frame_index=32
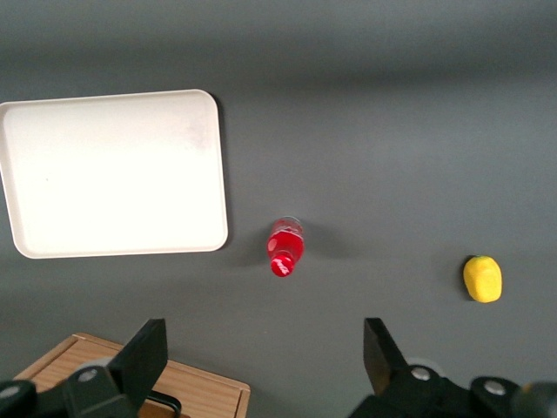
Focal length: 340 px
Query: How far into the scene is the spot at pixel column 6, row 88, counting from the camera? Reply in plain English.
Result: The depth is 549 mm.
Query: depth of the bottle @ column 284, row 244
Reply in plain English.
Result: I'd say 432 mm.
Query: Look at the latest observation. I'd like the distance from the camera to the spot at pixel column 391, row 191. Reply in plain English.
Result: It's 558 mm away.
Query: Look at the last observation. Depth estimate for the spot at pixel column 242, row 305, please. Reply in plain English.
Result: Approximately 599 mm.
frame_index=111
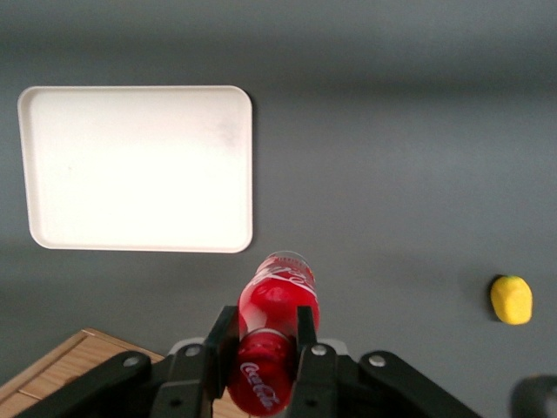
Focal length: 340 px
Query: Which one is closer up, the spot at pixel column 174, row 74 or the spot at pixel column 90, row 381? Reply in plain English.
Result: The spot at pixel column 90, row 381 sits closer.
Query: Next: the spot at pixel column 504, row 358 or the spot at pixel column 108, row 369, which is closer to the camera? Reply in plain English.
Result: The nearer one is the spot at pixel column 108, row 369.
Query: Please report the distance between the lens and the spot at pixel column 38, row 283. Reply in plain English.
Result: Roughly 586 mm from the viewpoint.
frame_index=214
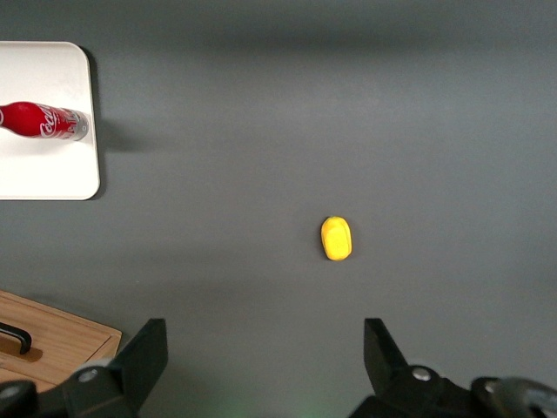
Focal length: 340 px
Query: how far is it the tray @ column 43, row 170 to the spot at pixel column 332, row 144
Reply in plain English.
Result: roughly 522 mm
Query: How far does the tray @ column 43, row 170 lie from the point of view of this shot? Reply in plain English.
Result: Roughly 599 mm.
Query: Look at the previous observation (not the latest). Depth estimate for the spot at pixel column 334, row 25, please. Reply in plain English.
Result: 512 mm, roughly.
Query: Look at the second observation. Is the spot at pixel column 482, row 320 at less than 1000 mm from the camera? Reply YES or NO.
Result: YES
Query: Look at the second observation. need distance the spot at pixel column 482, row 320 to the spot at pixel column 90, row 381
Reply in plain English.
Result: Around 632 mm, point to point.
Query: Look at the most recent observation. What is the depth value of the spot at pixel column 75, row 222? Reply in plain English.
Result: I'd say 617 mm.
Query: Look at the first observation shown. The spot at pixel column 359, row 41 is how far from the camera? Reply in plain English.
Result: Close to 523 mm.
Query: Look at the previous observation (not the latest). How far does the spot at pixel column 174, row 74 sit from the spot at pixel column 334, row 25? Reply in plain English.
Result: Looks like 263 mm.
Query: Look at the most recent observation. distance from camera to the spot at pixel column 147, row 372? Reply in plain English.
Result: That's 121 mm.
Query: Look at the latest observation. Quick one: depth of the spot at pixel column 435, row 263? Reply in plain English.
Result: It's 636 mm away.
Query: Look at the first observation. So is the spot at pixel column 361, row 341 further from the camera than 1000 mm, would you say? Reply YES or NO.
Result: NO
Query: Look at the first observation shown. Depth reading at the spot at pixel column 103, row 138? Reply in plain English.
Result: The depth is 558 mm.
